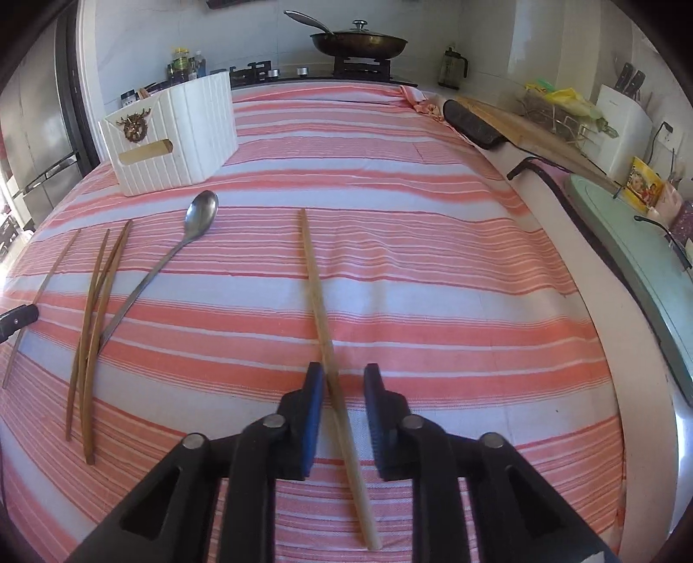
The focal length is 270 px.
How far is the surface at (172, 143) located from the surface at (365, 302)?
264 millimeters
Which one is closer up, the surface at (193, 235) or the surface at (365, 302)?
The surface at (365, 302)
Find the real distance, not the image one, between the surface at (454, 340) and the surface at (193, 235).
209 millimeters
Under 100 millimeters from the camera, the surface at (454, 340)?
No
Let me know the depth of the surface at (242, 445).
64 millimeters
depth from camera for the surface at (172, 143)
206 millimeters
